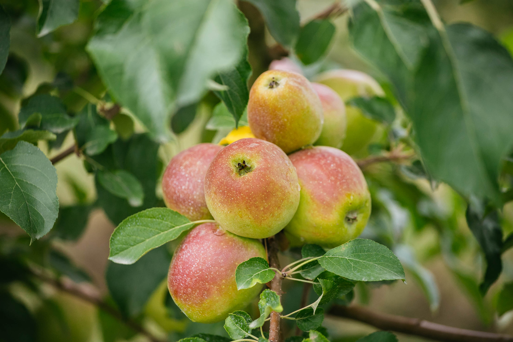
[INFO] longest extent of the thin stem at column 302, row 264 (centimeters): 2.5
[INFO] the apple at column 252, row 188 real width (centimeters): 6.7
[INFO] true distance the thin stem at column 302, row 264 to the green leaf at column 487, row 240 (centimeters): 18.8
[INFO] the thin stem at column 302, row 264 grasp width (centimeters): 0.2
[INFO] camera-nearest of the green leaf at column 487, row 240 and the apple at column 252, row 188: apple
